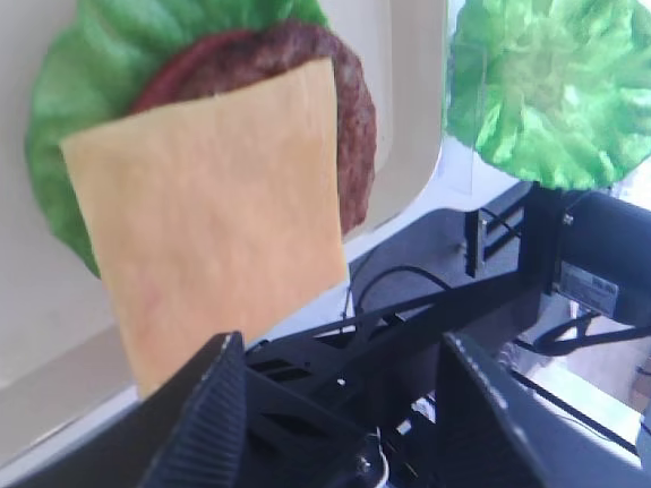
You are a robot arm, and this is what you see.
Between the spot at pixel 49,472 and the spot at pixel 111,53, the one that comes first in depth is the spot at pixel 49,472.
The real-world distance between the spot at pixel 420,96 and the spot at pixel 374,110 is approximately 0.066 metres.
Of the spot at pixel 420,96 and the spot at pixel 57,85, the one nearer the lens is the spot at pixel 57,85.
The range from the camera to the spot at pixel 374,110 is 0.208 metres.
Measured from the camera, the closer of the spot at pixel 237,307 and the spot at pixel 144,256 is the spot at pixel 144,256.
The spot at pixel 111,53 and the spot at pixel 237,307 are 0.084 metres apart.
